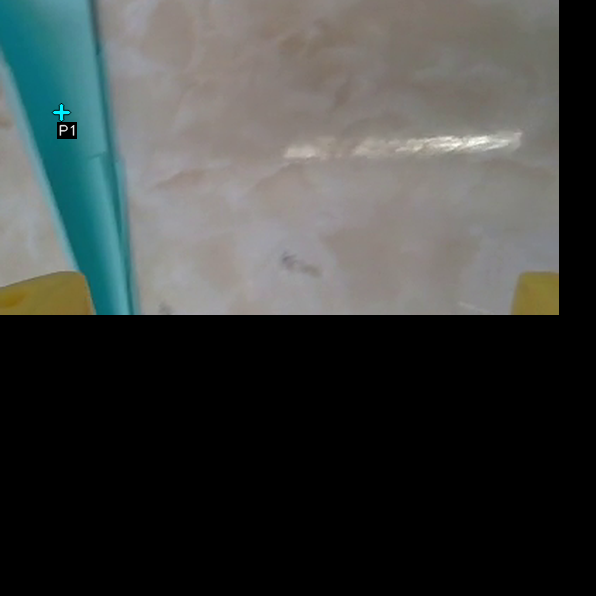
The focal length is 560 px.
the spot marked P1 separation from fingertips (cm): 15.0
